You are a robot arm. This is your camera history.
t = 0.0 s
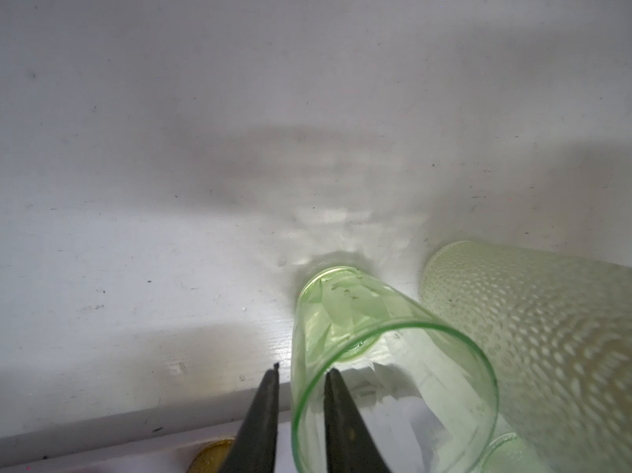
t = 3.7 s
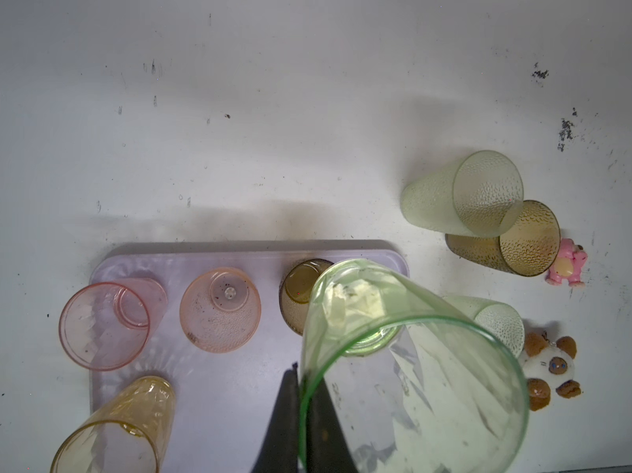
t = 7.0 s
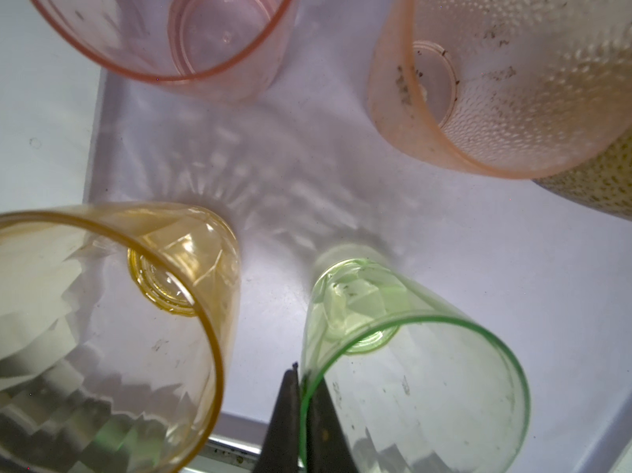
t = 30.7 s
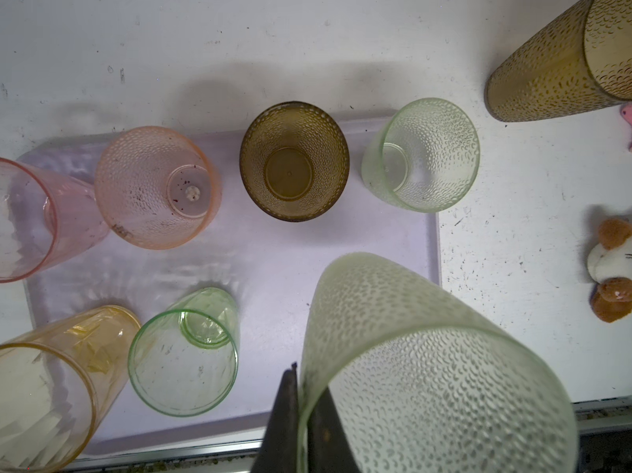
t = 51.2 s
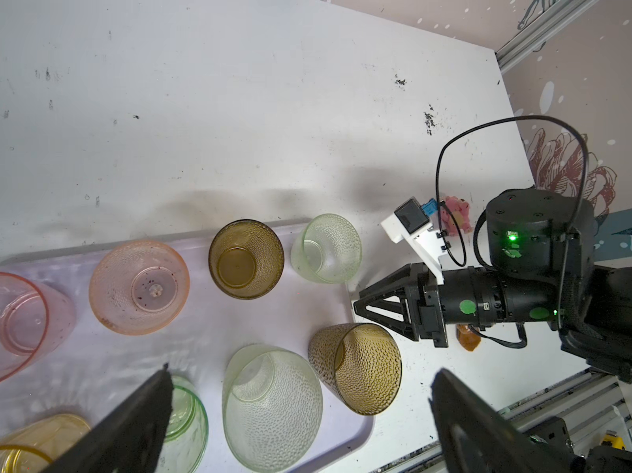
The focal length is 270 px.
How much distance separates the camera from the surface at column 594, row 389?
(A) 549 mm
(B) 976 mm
A
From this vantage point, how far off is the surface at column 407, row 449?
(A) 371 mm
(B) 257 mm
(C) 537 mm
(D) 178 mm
A
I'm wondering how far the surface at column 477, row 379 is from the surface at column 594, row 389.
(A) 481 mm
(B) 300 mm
B
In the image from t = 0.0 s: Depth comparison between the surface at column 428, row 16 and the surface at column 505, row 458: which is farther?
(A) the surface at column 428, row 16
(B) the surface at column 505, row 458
B
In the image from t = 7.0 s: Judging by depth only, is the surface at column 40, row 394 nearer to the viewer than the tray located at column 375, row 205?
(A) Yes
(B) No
A
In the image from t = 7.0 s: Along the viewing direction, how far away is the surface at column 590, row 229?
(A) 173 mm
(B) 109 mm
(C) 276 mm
A
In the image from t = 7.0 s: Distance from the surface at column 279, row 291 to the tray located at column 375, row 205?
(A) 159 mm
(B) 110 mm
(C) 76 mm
C
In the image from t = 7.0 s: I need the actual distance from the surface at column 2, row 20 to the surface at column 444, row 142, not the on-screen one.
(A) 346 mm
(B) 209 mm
B
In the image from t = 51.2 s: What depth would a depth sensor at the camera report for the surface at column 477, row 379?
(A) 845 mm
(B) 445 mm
B
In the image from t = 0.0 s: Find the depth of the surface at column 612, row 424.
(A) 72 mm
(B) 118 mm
A
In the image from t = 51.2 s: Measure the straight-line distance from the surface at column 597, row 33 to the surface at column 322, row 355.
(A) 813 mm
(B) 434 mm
A
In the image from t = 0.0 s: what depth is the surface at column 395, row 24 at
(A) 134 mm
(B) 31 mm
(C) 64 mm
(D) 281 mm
A
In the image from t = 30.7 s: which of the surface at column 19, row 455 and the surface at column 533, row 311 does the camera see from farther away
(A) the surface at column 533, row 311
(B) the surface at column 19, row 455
A
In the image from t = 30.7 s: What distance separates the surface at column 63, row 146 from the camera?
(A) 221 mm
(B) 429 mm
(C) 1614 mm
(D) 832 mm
A
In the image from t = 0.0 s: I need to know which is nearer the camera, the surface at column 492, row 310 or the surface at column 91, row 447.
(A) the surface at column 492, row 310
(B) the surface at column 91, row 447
A
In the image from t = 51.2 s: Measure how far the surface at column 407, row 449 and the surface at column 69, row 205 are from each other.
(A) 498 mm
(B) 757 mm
A
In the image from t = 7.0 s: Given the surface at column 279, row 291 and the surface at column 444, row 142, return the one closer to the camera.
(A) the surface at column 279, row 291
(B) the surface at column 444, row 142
B
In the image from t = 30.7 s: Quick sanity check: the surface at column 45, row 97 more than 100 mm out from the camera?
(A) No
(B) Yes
B
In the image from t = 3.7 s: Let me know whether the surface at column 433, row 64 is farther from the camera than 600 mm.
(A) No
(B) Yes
A
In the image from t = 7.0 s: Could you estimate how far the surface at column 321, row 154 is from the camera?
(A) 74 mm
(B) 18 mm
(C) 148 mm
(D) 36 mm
C
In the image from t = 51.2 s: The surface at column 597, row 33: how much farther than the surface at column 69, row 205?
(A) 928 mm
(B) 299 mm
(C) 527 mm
B
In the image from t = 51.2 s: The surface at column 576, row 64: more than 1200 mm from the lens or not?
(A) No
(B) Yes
A
